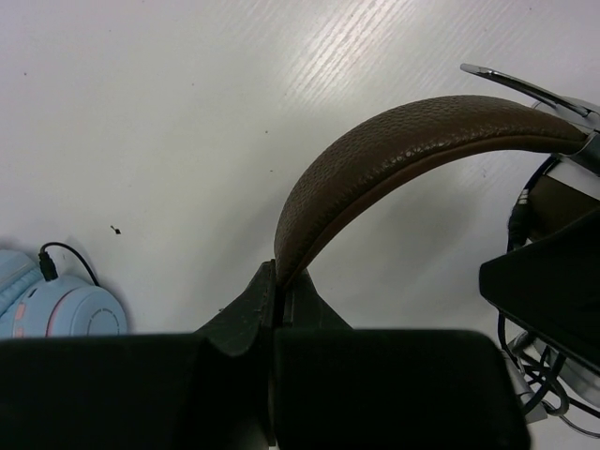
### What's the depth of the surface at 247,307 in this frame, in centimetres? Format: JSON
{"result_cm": 9.6}

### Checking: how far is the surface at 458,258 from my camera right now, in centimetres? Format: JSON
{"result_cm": 28.8}

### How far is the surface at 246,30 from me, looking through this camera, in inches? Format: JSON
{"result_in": 9.5}

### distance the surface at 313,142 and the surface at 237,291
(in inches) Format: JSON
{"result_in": 5.3}

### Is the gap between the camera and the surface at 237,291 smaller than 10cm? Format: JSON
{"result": false}

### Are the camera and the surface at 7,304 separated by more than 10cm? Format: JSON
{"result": true}

